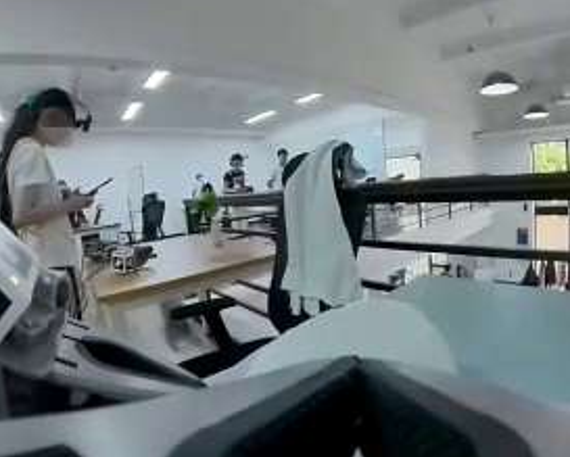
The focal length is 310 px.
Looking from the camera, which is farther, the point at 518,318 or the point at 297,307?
the point at 297,307

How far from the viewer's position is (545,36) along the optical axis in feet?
10.725

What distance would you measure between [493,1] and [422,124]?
7.525 feet

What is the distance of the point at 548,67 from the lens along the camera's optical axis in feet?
13.412

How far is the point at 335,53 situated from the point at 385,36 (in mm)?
1224

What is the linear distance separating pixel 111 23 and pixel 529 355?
3.235 m

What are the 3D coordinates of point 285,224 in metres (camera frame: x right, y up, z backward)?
(-0.001, 0.015, -1.173)

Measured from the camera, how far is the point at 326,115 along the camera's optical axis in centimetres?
545.8

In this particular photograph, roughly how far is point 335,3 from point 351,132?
88.05 inches

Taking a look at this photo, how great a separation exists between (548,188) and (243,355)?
3.834ft

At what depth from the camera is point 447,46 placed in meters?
4.529

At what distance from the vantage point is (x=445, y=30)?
4.064 m

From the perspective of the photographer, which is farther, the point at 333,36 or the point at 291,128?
the point at 291,128

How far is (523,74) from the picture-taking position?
446.1 centimetres

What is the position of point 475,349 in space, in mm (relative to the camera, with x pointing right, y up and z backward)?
(289, -199, -421)

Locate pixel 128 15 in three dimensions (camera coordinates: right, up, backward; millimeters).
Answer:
(-1417, 1737, -2342)

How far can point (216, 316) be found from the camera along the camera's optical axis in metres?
1.242

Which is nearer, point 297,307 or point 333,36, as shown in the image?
point 297,307

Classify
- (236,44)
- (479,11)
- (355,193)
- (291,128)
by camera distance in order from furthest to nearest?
(291,128)
(479,11)
(236,44)
(355,193)

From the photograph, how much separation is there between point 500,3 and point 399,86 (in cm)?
196.6

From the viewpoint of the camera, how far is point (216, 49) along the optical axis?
9.221 feet

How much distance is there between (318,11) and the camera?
11.231 feet

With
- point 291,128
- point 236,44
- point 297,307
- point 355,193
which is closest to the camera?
point 355,193
